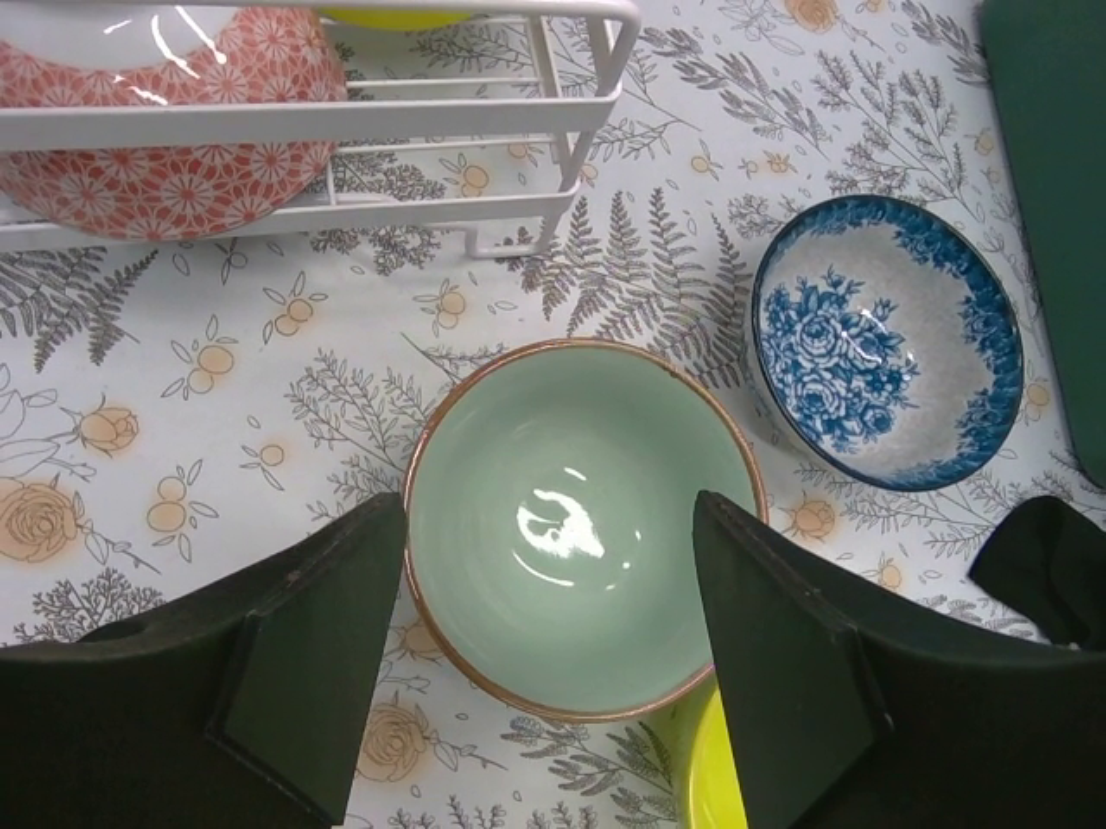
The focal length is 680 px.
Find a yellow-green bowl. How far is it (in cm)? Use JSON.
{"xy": [412, 25], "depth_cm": 22.7}
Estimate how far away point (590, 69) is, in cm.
31.9
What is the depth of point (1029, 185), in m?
0.349
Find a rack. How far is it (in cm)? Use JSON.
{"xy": [531, 111], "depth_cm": 19.1}
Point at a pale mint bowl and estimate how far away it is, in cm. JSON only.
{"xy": [562, 465], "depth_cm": 25.6}
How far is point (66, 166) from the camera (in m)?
0.180
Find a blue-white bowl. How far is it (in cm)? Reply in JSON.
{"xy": [889, 341], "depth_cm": 30.5}
